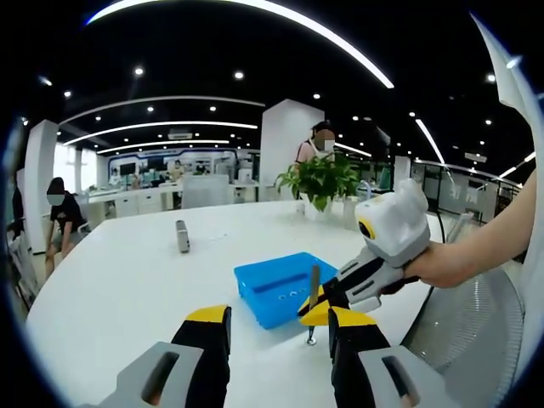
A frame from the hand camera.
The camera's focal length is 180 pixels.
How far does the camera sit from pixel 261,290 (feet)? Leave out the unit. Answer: 1.1
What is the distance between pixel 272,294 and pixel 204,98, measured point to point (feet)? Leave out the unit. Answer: 13.3
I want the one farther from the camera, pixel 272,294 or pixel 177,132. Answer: pixel 177,132
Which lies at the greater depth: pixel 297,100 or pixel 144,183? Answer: pixel 144,183
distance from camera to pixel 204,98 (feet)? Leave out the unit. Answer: 9.4
